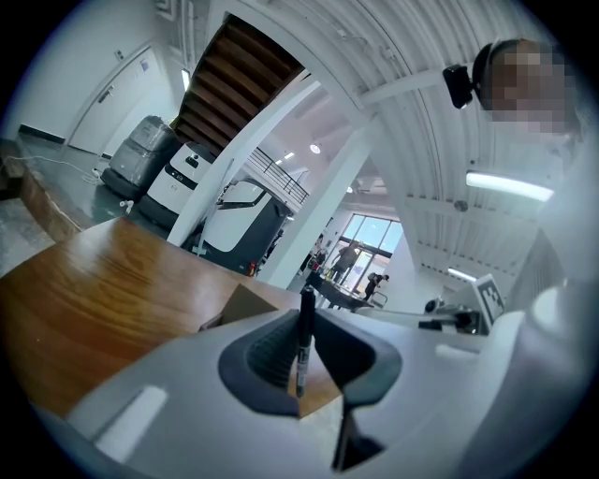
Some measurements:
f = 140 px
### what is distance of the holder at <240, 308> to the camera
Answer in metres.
Around 0.2 m.

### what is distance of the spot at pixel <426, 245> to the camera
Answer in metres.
Around 3.1 m.

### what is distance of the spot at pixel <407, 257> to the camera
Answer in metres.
Around 4.8 m.

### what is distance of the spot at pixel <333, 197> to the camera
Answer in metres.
Around 1.3 m.

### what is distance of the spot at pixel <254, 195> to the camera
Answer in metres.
Around 1.3 m.

